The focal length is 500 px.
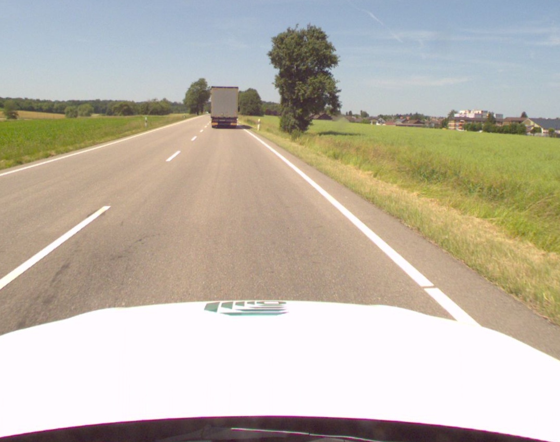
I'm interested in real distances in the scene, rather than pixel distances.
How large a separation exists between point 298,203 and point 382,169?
7926mm

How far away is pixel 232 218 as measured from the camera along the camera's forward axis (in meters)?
7.47

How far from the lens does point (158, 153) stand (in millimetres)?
18588

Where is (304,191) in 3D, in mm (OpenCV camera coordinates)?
(452, -580, 9831)

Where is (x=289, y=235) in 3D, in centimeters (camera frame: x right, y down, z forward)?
(10, 15, 647)

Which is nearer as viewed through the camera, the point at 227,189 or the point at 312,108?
the point at 227,189

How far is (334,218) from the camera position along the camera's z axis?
750 cm

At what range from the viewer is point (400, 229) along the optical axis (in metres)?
6.73

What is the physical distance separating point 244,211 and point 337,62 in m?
38.5

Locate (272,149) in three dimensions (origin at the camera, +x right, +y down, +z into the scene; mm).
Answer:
(-324, -2951, 20921)

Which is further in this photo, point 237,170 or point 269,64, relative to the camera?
point 269,64

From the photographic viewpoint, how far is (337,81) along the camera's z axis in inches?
1613

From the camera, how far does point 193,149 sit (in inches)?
814

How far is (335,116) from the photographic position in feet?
143

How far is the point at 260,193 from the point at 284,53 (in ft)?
111

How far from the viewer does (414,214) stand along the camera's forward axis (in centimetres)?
762

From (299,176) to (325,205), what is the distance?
3809 mm

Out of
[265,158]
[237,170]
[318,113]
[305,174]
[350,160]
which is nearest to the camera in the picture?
[305,174]

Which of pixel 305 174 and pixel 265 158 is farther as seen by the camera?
pixel 265 158

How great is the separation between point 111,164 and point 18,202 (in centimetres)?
637

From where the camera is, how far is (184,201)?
885cm

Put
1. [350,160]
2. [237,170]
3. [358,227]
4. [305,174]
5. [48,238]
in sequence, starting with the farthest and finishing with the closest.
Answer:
[350,160]
[237,170]
[305,174]
[358,227]
[48,238]

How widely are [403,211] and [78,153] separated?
14.5 m
